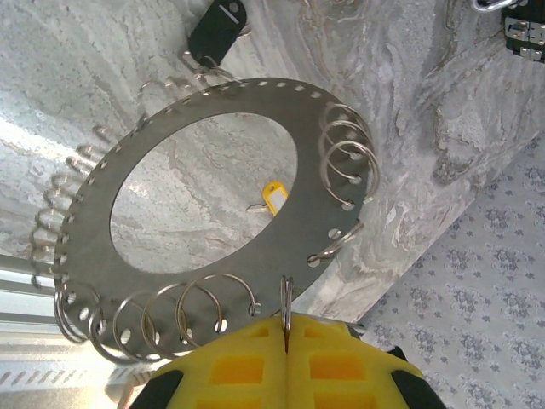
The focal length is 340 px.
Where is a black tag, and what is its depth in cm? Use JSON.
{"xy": [217, 25], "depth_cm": 20.1}
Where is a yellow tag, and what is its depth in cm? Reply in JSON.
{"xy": [271, 198], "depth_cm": 32.1}
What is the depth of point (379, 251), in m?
0.54
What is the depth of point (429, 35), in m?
0.31
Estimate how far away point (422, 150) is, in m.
0.43
